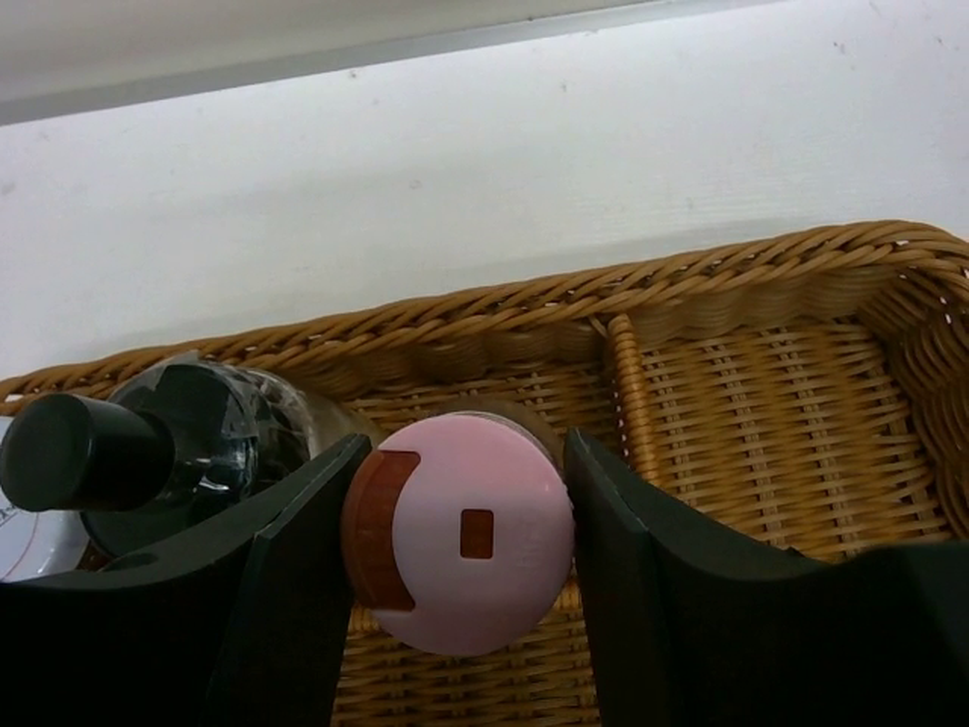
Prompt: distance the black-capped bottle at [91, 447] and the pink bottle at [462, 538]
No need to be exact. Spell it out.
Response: Three inches.

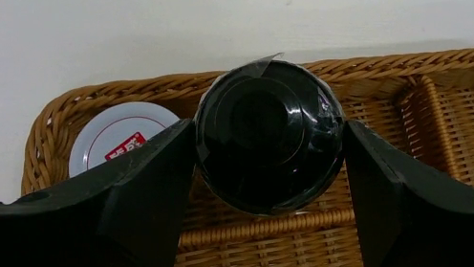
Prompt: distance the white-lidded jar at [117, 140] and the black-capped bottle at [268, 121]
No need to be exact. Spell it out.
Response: Four inches.

